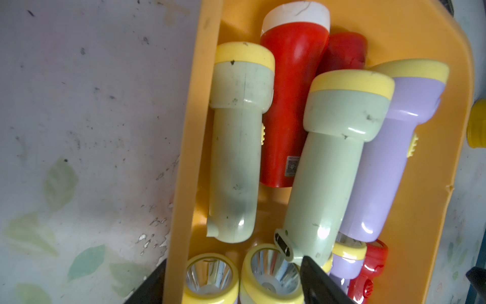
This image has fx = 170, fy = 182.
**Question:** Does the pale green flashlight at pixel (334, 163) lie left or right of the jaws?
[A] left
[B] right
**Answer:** B

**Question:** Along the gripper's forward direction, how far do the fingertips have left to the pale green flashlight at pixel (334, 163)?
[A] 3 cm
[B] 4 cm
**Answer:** A

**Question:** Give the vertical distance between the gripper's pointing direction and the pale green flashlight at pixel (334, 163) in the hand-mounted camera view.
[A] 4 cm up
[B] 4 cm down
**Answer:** A

